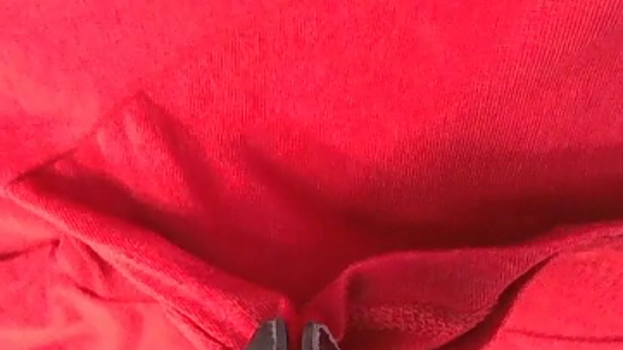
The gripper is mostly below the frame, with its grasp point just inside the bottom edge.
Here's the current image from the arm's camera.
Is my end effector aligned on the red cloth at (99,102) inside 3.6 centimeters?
no
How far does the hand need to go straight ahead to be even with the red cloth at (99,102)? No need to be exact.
approx. 0.06 meters
